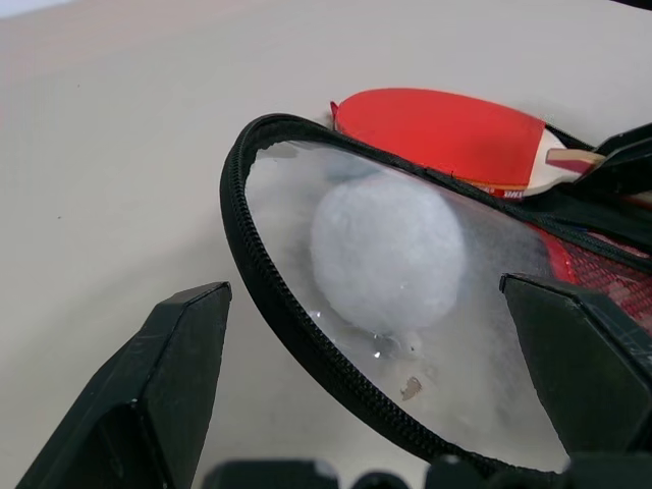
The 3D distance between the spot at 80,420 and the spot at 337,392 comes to 5 centimeters.
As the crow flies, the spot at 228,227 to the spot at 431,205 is 9 centimeters.
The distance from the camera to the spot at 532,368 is 9 centimeters.
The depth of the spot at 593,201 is 25 centimeters.
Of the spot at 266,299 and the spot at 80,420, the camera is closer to the spot at 80,420.
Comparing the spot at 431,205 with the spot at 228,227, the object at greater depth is the spot at 431,205.
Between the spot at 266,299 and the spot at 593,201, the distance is 25 centimeters.
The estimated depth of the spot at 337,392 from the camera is 8 centimeters.
